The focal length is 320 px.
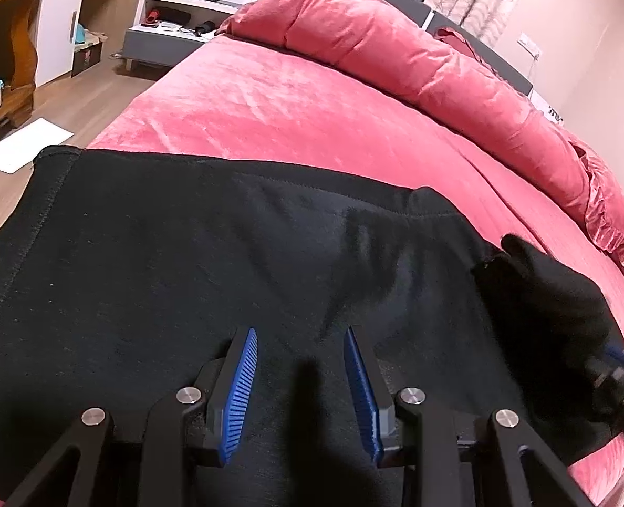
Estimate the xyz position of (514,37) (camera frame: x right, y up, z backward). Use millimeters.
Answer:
(1420, 1473, -1511)

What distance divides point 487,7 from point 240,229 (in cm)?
221.0

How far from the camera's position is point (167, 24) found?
3.930ft

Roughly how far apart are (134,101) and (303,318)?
0.302 m

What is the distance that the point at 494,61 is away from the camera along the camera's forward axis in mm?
1557

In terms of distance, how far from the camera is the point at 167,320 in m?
0.122

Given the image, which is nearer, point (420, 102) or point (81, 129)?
point (420, 102)

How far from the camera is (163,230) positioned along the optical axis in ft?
0.484

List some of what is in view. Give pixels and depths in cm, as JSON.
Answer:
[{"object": "rolled pink duvet", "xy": [438, 65], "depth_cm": 59.0}, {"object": "floor", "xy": [81, 101], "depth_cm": 96.9}, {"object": "pink bed", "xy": [307, 117], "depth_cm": 35.7}]

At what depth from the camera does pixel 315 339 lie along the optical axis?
0.145m

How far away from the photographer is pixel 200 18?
4.213 ft

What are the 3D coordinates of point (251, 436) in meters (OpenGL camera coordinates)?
(-0.022, -0.069, -0.106)

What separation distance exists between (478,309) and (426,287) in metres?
0.049

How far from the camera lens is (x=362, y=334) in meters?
0.110

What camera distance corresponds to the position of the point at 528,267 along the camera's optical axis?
0.195 meters

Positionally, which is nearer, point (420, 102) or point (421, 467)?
point (421, 467)

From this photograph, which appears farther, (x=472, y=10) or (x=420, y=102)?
(x=472, y=10)

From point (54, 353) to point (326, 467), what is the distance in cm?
11.5
